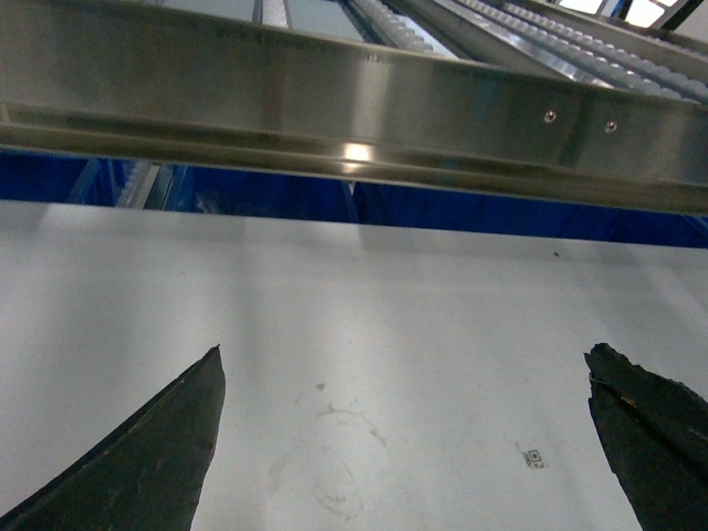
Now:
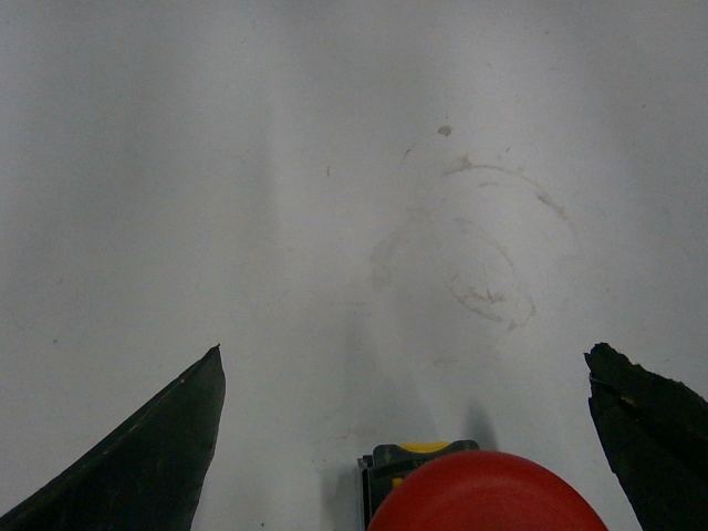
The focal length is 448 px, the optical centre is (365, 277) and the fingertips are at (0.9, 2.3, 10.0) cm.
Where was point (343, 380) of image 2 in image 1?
out of view
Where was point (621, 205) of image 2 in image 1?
[417, 436]
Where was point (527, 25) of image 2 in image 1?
[375, 315]
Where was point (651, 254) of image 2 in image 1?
[431, 469]
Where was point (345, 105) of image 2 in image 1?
[263, 368]
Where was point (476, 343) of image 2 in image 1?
[326, 529]
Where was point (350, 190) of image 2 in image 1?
[260, 426]
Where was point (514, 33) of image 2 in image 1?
[367, 321]
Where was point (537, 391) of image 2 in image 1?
out of view
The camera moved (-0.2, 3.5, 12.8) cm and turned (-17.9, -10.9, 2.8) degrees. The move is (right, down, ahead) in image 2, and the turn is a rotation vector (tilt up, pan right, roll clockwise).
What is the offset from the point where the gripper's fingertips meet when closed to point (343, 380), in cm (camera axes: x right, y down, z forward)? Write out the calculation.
Same point in image 1: out of view, so can't triangulate
Depth by eye ≈ 13.6 cm
Right of the camera = (x − centre x) × depth ÷ focal length = (343 − 365) × 13.6 ÷ 448 = -0.7 cm
Down from the camera = (y − centre y) × depth ÷ focal length = (380 − 277) × 13.6 ÷ 448 = 3.1 cm
Offset = (right, down, depth) − fingertips = (-0.7, 3.1, 13.6) − (0.9, 2.3, 10.0) = (-1.6, 0.8, 3.6) cm
Between the fingers? no
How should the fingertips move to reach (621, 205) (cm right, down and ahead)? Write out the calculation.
Same point in image 1: (417, 436)
Lens distortion: small
With the camera's turn undone = (417, 436) rotated by (17.9, 10.9, -2.8) degrees = (506, 288)
Parallax in x = 506 − 621 = -115 px
Pixels from centre = 506 − 365 = 141 px
Depth = (focal length × move right − pixels from centre × move ahead) ÷ parallax = (448 × (-0.2) − 141 × 12.8) ÷ (-115) = (-89.6 − 1804.8) ÷ (-115) = -1894.4 ÷ (-115) = 16.5 cm
Right of the camera = (x − centre x) × depth ÷ focal length = (621 − 365) × 16.5 ÷ 448 = 9.4 cm
Down from the camera = (y − centre y) × depth ÷ focal length = (205 − 277) × 16.5 ÷ 448 = -2.7 cm
Offset = (right, down, depth) − fingertips = (9.4, -2.7, 16.5) − (0.9, 2.3, 10.0) = (8.5, -5.0, 6.5) cm
Between the fingers? no
